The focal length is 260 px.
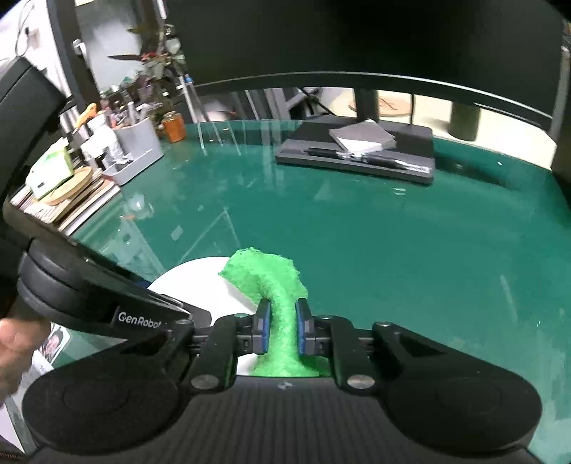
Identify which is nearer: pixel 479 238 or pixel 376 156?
pixel 479 238

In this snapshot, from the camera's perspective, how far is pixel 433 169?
31.0 cm

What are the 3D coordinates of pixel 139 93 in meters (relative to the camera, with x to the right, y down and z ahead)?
(-0.383, -0.396, 0.553)

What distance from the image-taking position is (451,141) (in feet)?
1.27

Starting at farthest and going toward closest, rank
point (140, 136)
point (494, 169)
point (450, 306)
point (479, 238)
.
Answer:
point (140, 136), point (494, 169), point (479, 238), point (450, 306)

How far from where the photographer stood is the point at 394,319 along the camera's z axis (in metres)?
0.20

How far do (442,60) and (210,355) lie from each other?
1.160ft

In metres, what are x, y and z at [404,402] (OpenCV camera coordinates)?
(0.026, 0.034, 0.045)

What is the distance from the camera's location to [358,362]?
0.07 metres

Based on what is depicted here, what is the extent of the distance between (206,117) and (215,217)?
50.35 inches

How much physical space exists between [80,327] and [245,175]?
1.138ft

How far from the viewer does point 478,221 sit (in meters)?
0.25

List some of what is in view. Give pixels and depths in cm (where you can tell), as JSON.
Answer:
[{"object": "grey-covered notepad", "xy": [361, 137], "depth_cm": 37.5}, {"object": "black pen", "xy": [367, 155], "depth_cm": 33.9}, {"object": "glossy dark-green glass tabletop", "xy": [392, 250]}, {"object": "small orange jar", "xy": [173, 128], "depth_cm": 55.5}, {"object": "round wooden coaster", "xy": [71, 185], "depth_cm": 37.9}, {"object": "pale grey plastic desk organiser", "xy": [137, 149], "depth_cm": 49.5}]

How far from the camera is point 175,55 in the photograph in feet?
1.67

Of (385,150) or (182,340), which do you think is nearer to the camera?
(182,340)

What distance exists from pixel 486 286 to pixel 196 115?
1534 millimetres

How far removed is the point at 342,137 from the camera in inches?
15.16

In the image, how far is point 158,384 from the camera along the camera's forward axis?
0.05m
